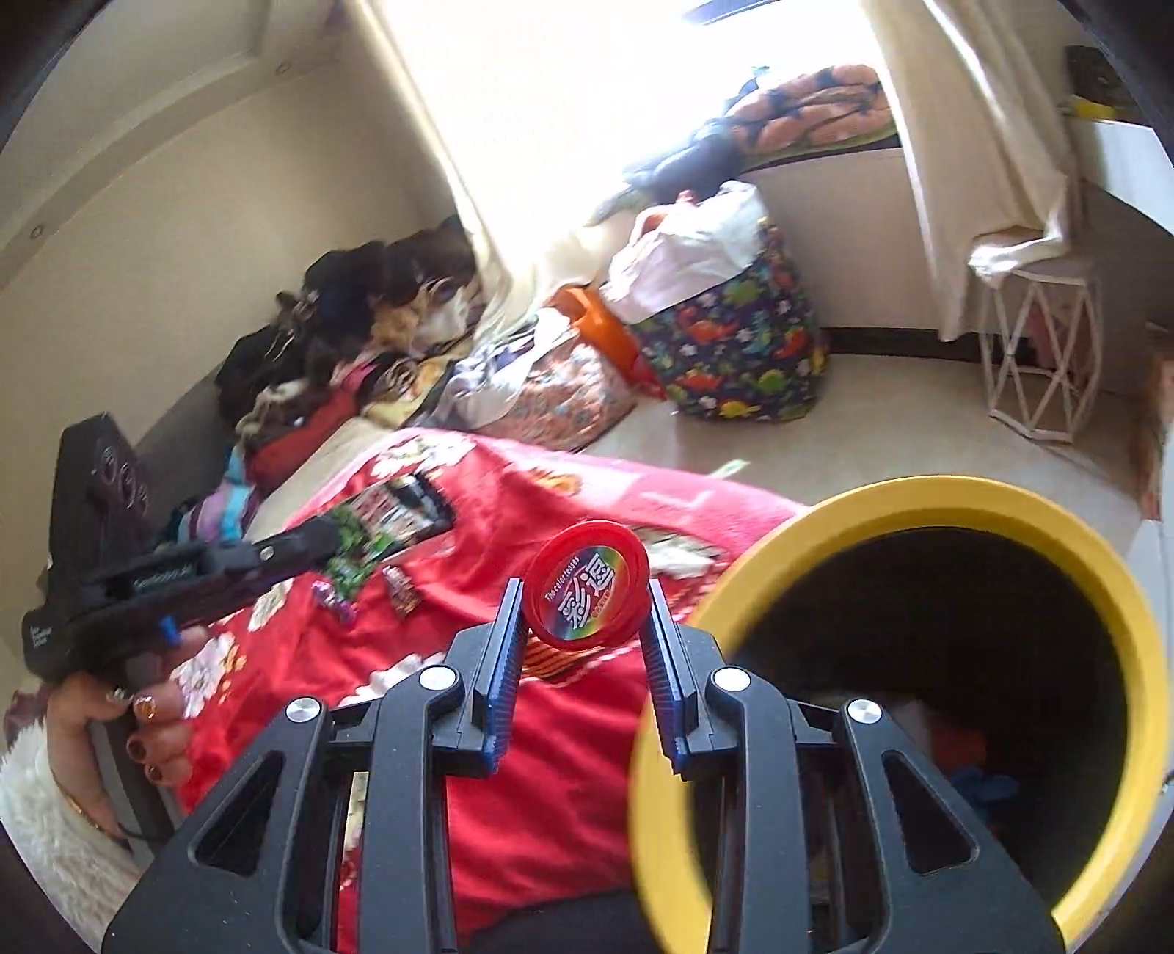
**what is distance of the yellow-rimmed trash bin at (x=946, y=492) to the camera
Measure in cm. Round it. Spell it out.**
Eighteen centimetres.

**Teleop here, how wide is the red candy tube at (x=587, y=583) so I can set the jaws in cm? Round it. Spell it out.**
Three centimetres.

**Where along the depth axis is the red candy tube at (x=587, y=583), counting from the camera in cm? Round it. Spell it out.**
Ten centimetres.

